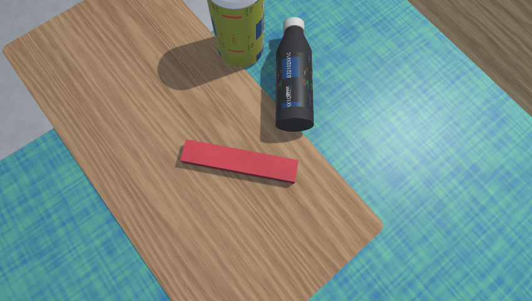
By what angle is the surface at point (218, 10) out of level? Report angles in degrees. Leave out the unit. 90
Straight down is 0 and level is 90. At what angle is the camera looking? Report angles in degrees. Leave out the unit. 16
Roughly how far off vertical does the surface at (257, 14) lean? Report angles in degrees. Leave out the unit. 0
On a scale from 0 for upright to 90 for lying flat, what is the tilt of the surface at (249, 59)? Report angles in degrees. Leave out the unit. 0
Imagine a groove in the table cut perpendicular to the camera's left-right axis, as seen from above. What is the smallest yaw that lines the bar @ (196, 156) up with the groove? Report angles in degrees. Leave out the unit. 84
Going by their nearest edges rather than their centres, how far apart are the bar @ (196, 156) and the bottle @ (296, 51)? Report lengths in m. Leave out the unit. 0.04
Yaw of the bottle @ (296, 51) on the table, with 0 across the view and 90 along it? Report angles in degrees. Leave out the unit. 89
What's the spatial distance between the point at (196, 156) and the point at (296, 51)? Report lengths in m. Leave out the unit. 0.18
